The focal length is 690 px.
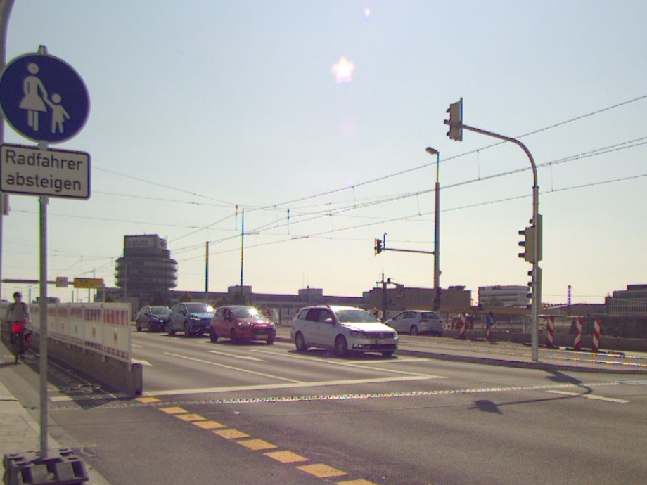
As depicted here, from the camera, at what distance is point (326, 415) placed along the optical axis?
9187 mm

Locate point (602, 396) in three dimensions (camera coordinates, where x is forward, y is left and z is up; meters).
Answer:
(10.76, -4.42, -2.34)

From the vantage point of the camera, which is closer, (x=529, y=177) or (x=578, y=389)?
(x=578, y=389)

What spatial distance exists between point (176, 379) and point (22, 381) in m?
2.74

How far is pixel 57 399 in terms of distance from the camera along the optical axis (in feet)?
34.1

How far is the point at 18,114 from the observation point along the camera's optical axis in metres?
4.76

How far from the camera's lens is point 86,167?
5.23 metres

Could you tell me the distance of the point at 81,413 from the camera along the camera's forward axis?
9.26 m

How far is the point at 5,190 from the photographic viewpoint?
475 centimetres

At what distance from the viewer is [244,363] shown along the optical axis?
16.3m

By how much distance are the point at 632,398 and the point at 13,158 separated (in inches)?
369

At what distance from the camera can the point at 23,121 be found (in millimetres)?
4766

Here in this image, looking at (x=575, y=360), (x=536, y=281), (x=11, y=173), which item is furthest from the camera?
(x=536, y=281)

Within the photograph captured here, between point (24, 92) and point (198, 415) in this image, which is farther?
point (198, 415)

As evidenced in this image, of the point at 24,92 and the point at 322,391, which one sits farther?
the point at 322,391

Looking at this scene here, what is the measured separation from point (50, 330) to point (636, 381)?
15.7 m

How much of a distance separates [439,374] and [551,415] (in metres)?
4.69

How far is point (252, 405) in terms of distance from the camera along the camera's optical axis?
388 inches

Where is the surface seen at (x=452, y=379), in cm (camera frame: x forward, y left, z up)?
(1314, -249, -253)

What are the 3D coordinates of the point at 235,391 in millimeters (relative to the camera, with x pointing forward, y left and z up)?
(11159, 1437, -2348)

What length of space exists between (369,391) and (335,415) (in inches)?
90.7

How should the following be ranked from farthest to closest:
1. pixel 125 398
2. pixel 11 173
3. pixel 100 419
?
pixel 125 398
pixel 100 419
pixel 11 173

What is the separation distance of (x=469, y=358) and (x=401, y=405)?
8.44m
